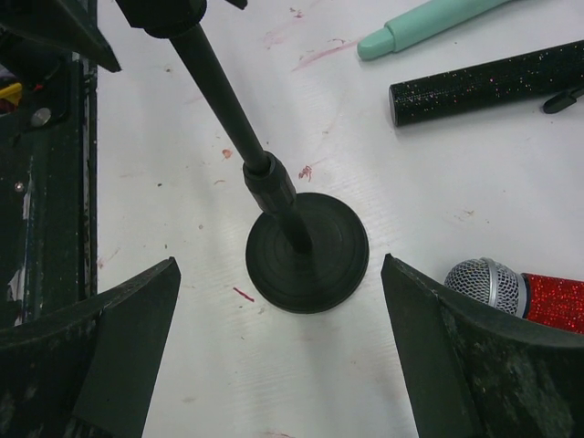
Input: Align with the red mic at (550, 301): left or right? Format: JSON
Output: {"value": "right"}
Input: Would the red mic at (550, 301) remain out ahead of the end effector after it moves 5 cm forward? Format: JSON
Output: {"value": false}
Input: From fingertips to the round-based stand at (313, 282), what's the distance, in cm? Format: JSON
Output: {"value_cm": 15.9}
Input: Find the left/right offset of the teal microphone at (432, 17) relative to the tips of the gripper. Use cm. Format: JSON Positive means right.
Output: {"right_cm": 15.1}
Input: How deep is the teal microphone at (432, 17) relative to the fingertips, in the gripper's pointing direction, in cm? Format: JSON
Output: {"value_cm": 31.3}
